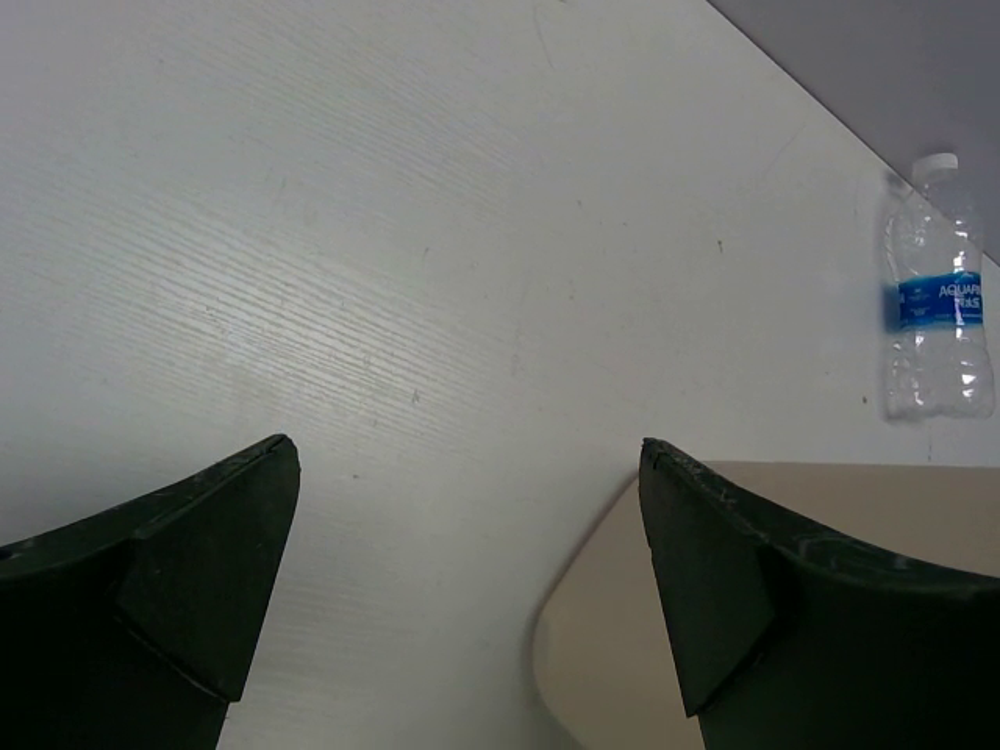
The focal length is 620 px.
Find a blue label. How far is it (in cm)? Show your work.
Pixel: (946, 300)
Edge pixels: (939, 276), (941, 326)
Apparent size = √((941 − 939)² + (326 − 276)²) = 50 px
Physical size ≈ 4.1 cm
Distance = focal length × physical size / apparent size = 620 × 4.1 / 50 = 50.8 cm
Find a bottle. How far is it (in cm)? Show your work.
Pixel: (939, 371)
Edge pixels: (928, 157), (940, 415)
Apparent size = √((940 − 928)² + (415 − 157)²) = 258 px
Physical size ≈ 22.5 cm
Distance = focal length × physical size / apparent size = 620 × 22.5 / 258 = 54.1 cm
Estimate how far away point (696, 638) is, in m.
0.108
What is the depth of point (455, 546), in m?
0.337
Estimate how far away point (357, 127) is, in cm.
32.0
